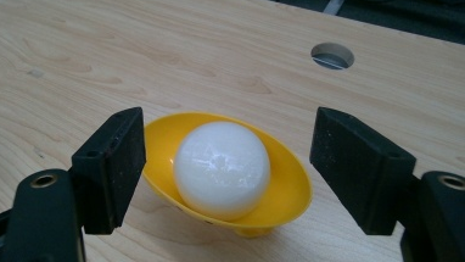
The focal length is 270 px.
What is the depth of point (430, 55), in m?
0.314
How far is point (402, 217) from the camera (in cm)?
6.9
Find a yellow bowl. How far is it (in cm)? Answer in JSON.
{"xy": [285, 201], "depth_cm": 17.6}
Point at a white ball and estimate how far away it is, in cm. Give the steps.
Position in the image: (222, 161)
Endpoints: (200, 212), (242, 127)
Span in pixels = sqrt((242 - 200)^2 + (212 - 127)^2) = 95 px
Real span ≈ 6.4 cm
Depth = focal length * real span / span in pixels = 270 * 6.4 / 95 = 18.2 cm
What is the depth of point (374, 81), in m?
0.294
